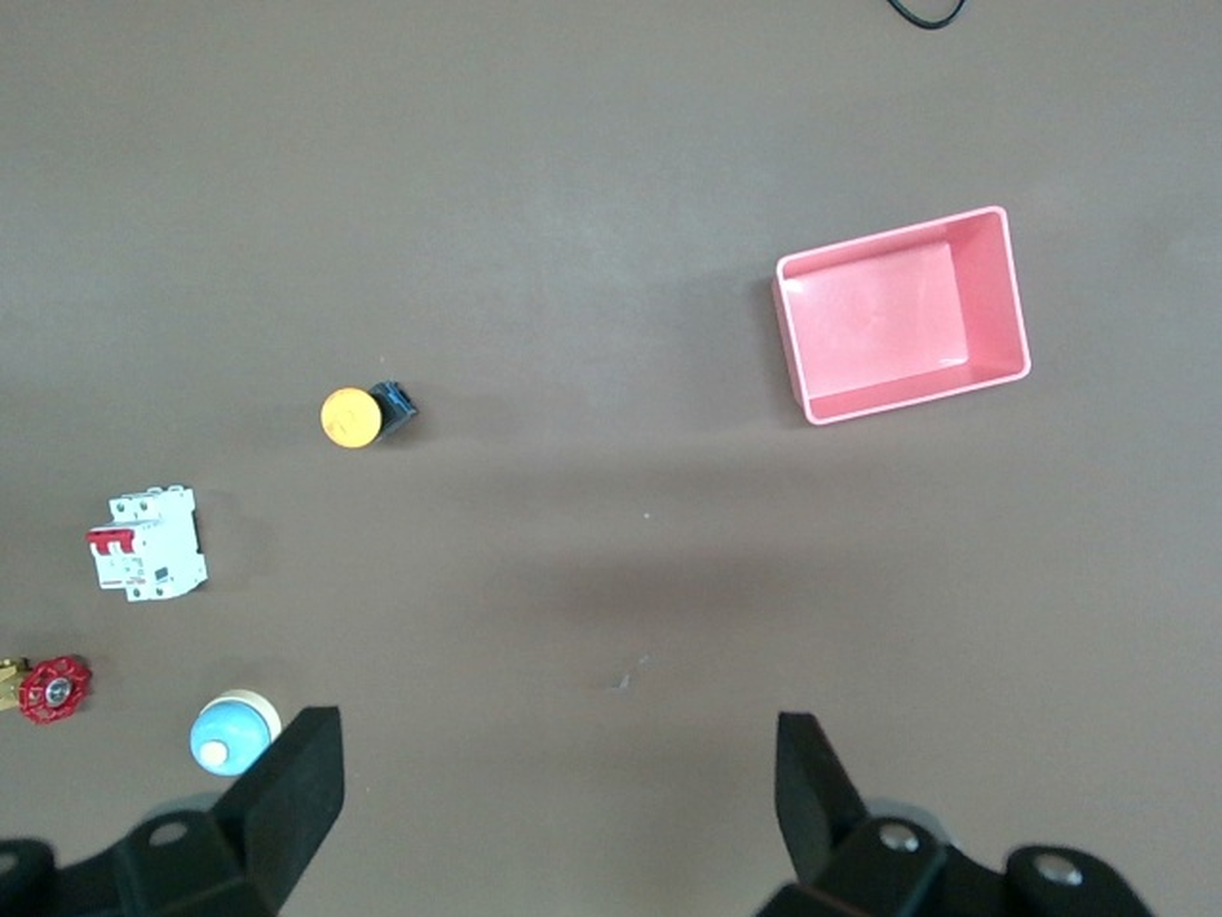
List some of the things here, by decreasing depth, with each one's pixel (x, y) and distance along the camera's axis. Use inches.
brass valve with red handwheel: [52, 690], 21.9 in
pink plastic bin: [921, 312], 20.8 in
white circuit breaker: [149, 547], 20.5 in

